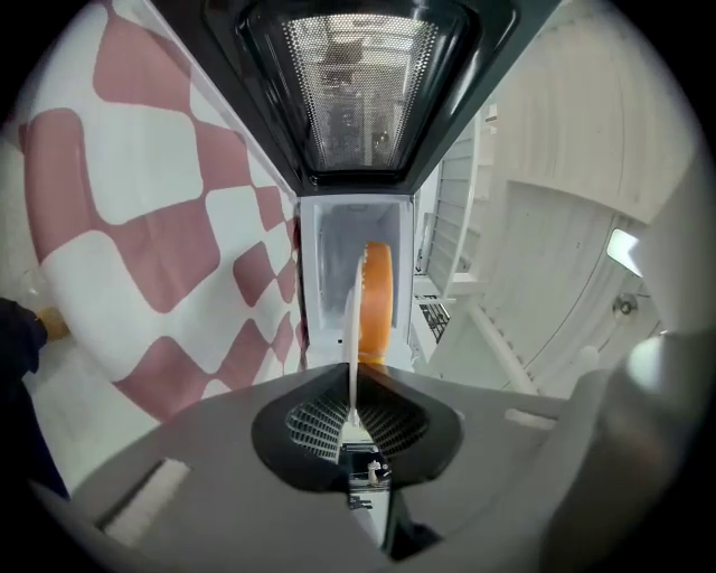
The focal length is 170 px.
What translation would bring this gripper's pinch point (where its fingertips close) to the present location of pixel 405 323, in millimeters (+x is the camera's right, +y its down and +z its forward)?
(104, 39, 260)

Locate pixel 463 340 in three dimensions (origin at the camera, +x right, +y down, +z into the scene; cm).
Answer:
(195.2, 104.2, 268.4)

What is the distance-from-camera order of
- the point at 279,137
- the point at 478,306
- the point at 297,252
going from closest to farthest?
the point at 279,137 → the point at 297,252 → the point at 478,306

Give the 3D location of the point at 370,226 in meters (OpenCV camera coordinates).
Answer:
(0.050, -0.196, 0.562)

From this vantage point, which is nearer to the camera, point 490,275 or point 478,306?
point 490,275

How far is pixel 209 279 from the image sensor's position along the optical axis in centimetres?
12.0

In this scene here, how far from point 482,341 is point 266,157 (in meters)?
3.081

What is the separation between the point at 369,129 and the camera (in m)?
0.156

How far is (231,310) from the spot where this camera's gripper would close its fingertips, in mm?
142

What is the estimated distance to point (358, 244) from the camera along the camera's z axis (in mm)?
575

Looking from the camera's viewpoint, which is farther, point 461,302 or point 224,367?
point 461,302

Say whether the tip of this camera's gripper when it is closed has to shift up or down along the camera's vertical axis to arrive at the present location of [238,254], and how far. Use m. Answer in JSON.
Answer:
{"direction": "up", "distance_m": 0.085}

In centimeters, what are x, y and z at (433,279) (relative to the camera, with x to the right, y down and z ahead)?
(91.7, -5.1, 189.9)

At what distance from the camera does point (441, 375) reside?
3.343 metres

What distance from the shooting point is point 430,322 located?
184.16 inches

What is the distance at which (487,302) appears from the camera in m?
2.184

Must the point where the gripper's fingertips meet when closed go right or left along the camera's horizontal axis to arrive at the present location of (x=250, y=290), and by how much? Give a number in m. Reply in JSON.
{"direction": "left", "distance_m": 0.135}

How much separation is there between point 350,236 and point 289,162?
0.375m

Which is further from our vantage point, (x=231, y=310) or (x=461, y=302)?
(x=461, y=302)

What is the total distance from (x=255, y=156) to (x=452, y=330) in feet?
11.057

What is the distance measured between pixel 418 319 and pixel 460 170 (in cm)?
415.9

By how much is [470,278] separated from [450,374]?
7.058ft

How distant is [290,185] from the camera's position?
25.7 centimetres

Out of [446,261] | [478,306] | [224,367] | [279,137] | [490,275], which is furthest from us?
[478,306]

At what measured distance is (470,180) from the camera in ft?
3.561

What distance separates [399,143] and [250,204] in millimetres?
203

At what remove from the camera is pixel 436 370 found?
344.7 centimetres
